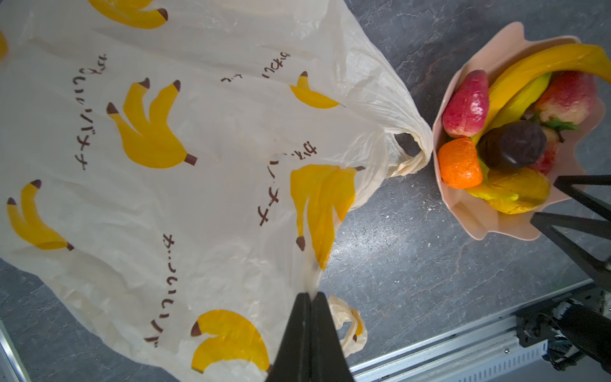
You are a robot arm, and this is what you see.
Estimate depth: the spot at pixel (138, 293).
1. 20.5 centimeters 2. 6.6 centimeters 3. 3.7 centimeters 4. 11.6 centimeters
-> 1
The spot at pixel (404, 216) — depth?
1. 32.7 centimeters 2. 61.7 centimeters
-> 1
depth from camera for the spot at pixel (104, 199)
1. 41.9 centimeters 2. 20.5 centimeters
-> 2
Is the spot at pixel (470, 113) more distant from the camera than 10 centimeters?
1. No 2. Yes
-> 2
